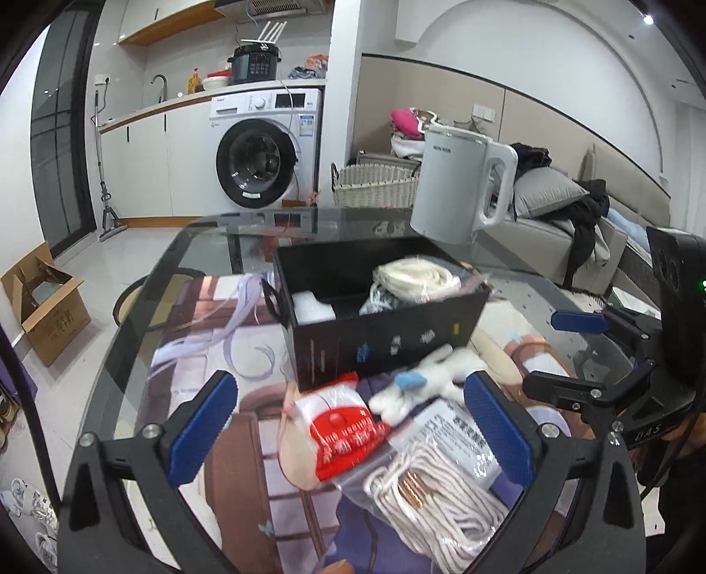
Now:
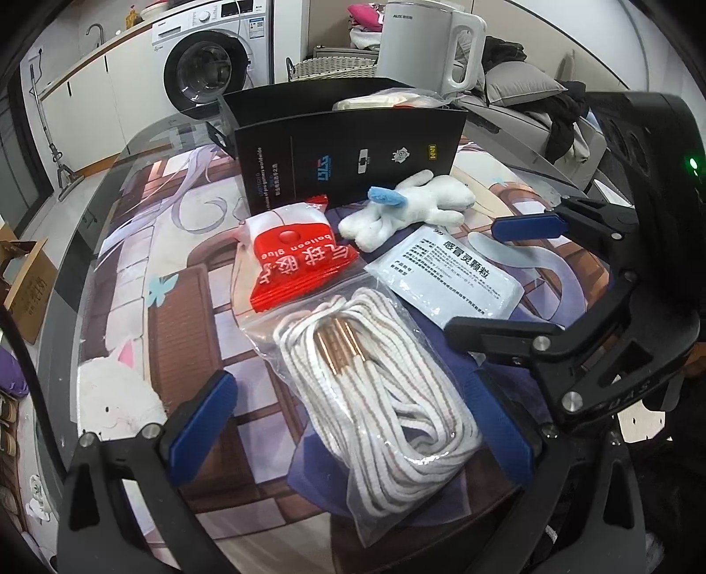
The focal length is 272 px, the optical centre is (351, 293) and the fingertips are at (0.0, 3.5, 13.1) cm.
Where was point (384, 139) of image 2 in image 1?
[415, 325]
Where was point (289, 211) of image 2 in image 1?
[334, 393]
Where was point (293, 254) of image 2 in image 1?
[346, 438]
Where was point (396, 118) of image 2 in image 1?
[427, 311]
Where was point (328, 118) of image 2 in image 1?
[371, 318]
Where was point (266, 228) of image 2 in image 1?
[318, 412]
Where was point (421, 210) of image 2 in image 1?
[438, 386]
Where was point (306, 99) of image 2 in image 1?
[350, 257]
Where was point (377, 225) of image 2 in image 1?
[400, 403]
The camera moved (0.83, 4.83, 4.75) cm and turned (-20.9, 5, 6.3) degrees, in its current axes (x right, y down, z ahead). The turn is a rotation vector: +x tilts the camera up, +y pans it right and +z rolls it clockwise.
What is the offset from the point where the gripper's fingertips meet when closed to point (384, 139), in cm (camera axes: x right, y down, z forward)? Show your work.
In image 1: (415, 325)
Lens distortion: too large to triangulate
Estimated depth ≈ 15.9 cm
Right of the camera ≈ 2.2 cm
Down from the camera ≈ -10.3 cm
Offset = (right, down, depth) − fingertips = (2.2, -10.3, 15.9) − (0.0, 3.5, 13.1) = (2.2, -13.8, 2.8) cm
Would closing now pinch that exact spot? no
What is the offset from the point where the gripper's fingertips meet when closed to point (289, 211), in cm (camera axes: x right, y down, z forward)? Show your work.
In image 1: (334, 393)
Lens distortion: too large to triangulate
Estimated depth ≈ 15.0 cm
Right of the camera ≈ -3.6 cm
Down from the camera ≈ -4.8 cm
Offset = (right, down, depth) − fingertips = (-3.6, -4.8, 15.0) − (0.0, 3.5, 13.1) = (-3.6, -8.3, 1.9) cm
Would closing now pinch that exact spot? no
